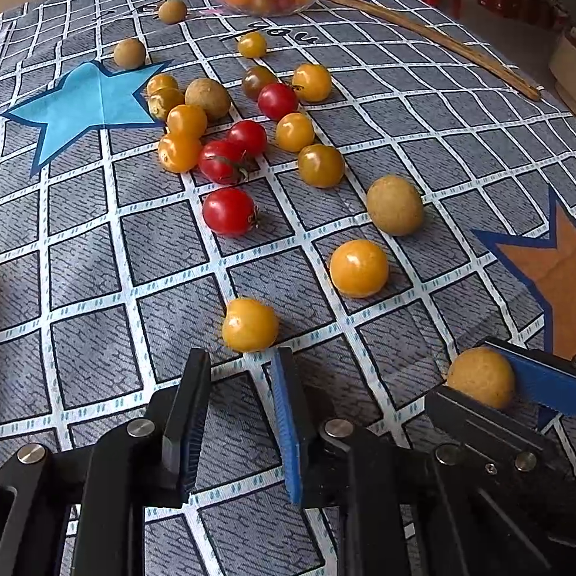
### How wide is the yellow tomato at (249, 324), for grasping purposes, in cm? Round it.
2

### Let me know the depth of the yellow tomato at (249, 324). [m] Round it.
0.12

